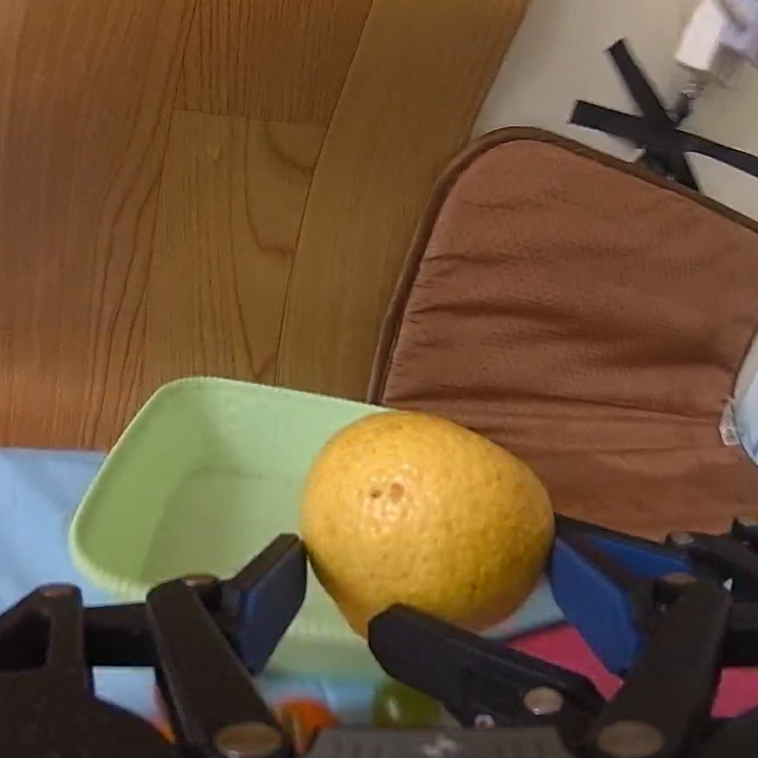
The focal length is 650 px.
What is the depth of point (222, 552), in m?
0.300
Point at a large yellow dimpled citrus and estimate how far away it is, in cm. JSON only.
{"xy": [424, 514], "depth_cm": 13.5}
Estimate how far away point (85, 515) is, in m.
0.228
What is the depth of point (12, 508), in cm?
27.9
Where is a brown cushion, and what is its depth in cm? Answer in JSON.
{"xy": [578, 307], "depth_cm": 46.9}
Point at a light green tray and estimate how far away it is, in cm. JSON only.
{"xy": [203, 475], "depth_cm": 34.8}
